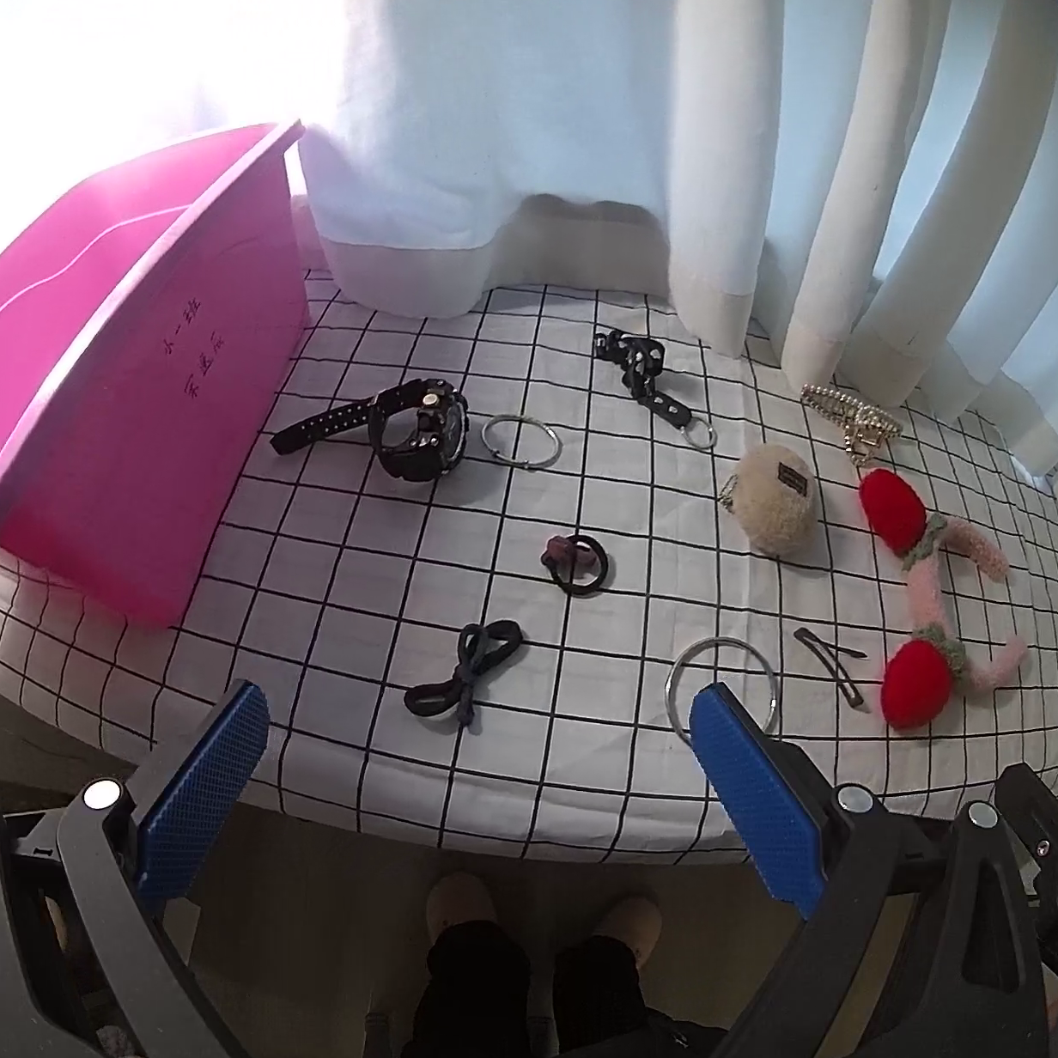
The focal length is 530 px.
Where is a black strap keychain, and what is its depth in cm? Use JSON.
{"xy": [482, 647], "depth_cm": 28.2}
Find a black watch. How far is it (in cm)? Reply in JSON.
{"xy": [434, 449], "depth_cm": 30.9}
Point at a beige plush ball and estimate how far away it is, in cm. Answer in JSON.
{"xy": [773, 492], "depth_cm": 29.0}
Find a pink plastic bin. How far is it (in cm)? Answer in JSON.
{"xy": [82, 414], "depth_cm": 16.9}
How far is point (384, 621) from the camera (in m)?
0.300
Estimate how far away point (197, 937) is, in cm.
75.6
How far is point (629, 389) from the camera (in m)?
0.379
